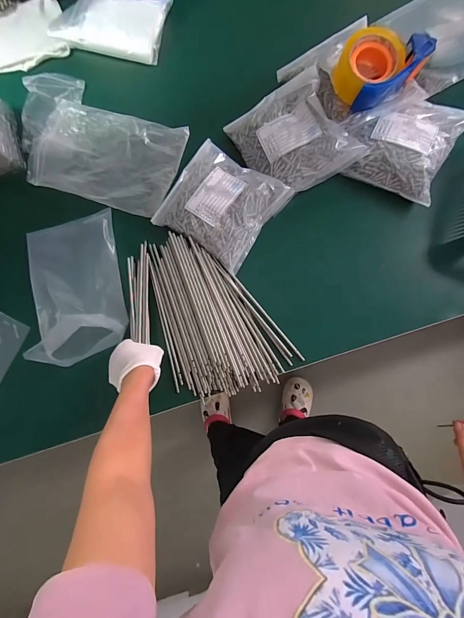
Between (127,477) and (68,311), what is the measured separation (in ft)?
1.28

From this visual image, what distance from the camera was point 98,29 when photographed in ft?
1.98

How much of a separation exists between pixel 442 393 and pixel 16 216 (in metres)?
1.70

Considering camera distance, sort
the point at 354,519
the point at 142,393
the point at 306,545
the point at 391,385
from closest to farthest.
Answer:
the point at 306,545 → the point at 354,519 → the point at 142,393 → the point at 391,385

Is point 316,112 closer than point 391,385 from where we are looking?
Yes

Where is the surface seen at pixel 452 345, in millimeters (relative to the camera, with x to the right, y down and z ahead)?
(941, 157, 1308)

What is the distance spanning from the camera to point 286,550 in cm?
20.7

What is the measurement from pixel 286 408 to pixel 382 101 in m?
0.91

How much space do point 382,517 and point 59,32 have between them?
0.99 metres

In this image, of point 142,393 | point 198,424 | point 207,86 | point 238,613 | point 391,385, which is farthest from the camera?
point 391,385

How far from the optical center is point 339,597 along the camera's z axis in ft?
0.58

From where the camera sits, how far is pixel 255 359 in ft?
1.75

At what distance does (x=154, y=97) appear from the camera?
700mm

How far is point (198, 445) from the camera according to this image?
1.09 meters

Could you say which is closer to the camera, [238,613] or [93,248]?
[238,613]

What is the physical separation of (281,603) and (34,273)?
2.123 feet

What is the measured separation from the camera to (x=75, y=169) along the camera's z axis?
0.62m

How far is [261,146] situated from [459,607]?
602 mm

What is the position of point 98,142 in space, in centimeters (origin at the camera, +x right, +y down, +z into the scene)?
(-26.8, -33.5, 61.6)

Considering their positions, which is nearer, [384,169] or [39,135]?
[384,169]

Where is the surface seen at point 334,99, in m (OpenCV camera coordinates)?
(0.179, -0.368, 0.540)

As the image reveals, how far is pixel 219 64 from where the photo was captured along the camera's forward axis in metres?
0.66

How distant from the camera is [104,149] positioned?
0.61 meters
